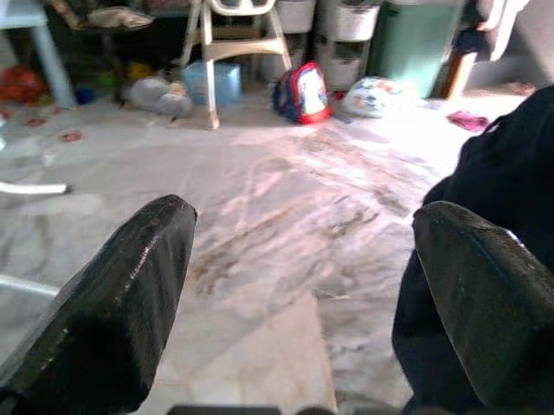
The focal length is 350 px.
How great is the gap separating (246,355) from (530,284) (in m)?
0.912

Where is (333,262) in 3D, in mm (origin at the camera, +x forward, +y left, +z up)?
(1137, -183, -185)

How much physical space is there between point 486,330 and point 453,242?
0.019 meters

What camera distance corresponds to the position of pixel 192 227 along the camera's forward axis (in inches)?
4.03

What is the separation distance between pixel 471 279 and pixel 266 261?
106.9 centimetres

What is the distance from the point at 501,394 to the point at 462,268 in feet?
0.079

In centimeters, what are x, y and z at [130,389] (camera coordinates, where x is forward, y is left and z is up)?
(6.7, 2.8, -3.5)

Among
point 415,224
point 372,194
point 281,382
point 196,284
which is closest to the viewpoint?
point 415,224

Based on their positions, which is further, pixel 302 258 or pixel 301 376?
pixel 302 258

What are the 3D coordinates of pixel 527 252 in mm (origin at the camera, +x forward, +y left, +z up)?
(68, -48, -9)

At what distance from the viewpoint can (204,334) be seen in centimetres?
92.5

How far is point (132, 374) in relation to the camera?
0.213 feet

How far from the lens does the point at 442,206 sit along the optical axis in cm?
9.3

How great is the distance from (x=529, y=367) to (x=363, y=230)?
4.041 ft

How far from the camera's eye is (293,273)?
3.589ft

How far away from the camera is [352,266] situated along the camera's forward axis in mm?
1128

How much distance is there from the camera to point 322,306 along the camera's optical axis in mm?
1006

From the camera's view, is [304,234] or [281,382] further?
[304,234]

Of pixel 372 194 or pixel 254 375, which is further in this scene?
pixel 372 194

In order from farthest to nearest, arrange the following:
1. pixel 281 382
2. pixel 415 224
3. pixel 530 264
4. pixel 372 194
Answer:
1. pixel 372 194
2. pixel 281 382
3. pixel 415 224
4. pixel 530 264

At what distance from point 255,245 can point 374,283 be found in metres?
0.396

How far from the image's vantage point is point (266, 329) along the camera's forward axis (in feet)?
3.090

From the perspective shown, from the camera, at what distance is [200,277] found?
1.065 meters
